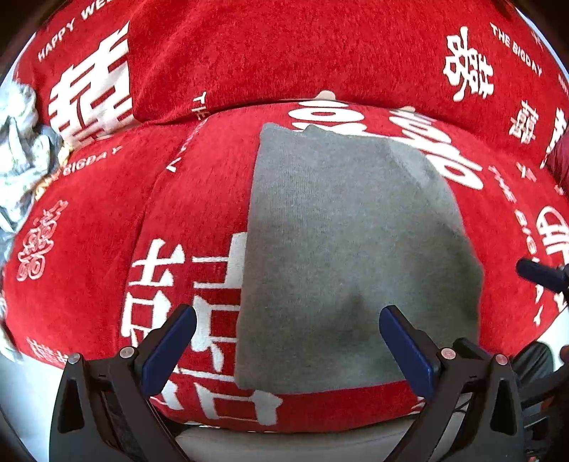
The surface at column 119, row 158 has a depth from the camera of 13 in.
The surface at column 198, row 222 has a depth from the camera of 9 in.
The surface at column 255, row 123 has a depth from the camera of 13 in.
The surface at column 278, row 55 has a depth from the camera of 11 in.
